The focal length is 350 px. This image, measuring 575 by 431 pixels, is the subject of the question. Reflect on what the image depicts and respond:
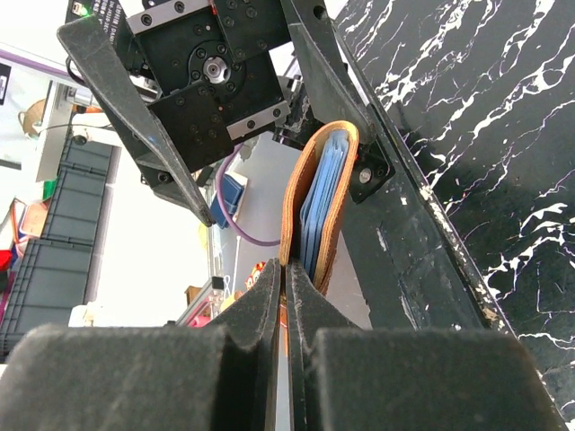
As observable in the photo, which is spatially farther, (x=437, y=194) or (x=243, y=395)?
(x=437, y=194)

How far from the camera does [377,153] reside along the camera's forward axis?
446 millimetres

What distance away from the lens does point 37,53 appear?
0.608m

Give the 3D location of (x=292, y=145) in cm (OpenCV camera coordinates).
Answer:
(0.6, -9.0, 43.2)

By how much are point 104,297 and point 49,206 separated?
0.712 m

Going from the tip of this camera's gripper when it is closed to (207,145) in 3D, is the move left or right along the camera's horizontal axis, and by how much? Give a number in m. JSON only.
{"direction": "left", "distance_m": 0.051}

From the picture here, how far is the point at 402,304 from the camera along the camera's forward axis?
0.372 meters

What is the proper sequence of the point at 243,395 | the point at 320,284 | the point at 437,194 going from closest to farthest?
the point at 243,395 → the point at 320,284 → the point at 437,194

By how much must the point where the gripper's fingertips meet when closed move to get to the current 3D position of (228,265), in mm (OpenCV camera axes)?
(-130, 83, 635)

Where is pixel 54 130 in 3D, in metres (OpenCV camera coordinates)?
(-0.559, -0.212, 0.834)

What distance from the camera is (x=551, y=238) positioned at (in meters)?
0.269

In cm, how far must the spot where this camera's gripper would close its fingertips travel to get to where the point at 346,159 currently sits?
5.4

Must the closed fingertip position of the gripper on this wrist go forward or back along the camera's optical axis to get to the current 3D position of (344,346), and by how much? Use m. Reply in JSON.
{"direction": "back", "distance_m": 0.117}

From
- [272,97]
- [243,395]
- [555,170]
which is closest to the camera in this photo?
[243,395]

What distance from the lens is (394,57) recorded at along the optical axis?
0.464m

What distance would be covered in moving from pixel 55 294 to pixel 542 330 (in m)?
2.275

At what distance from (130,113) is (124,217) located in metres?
2.499

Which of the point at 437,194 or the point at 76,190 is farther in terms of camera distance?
the point at 76,190

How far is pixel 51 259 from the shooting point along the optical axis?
80.46 inches

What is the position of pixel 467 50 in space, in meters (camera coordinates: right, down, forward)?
(0.191, -0.179, 0.369)

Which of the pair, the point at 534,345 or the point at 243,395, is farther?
the point at 534,345

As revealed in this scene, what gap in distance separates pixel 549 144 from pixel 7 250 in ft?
8.298

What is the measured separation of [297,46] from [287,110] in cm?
4.7

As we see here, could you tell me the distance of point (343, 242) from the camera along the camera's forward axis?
18.66 inches

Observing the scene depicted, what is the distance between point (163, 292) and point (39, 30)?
1.902m

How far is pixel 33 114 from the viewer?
102.64 inches

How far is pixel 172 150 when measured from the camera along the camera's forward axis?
0.564 feet
